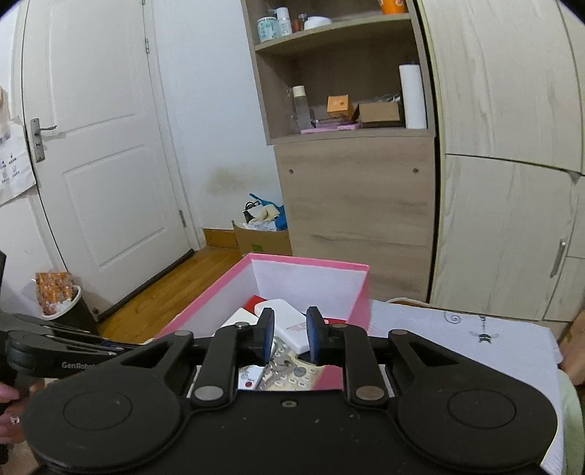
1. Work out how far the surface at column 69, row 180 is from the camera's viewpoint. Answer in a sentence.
The distance from the camera to the surface at column 69, row 180 is 35.5 inches.
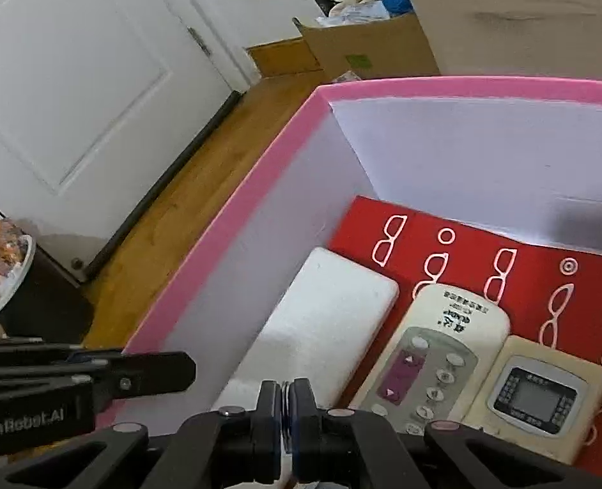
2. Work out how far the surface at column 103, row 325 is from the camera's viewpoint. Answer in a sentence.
The distance from the camera to the surface at column 103, row 325 is 41.9 inches.
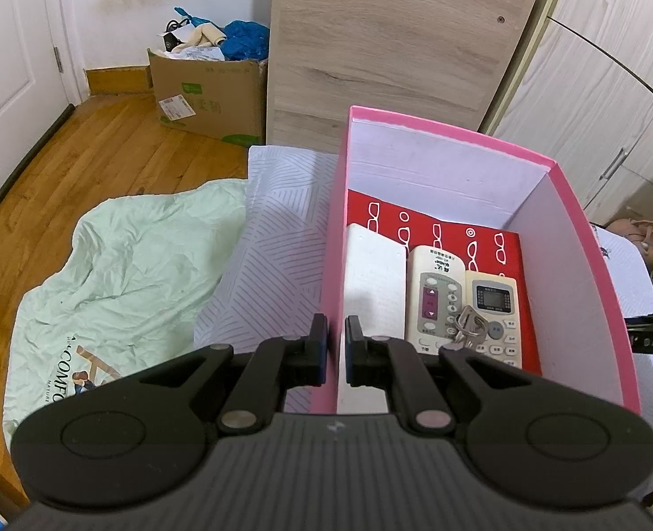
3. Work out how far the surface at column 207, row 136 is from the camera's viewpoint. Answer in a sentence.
The distance from the camera to the surface at column 207, row 136 is 33.9 inches.
